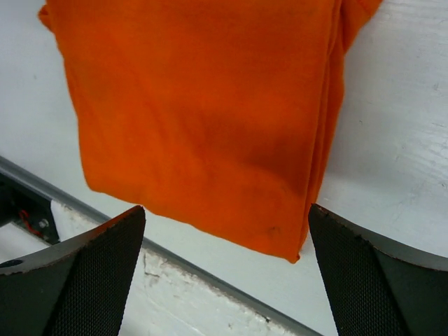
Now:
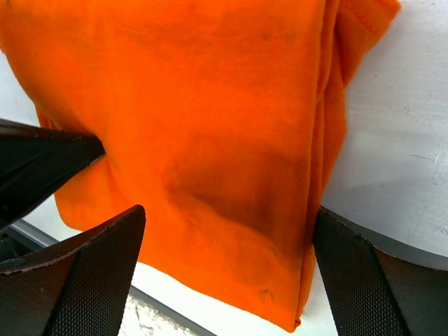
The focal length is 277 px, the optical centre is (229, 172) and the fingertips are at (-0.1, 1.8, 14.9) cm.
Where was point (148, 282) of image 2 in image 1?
[159, 233]
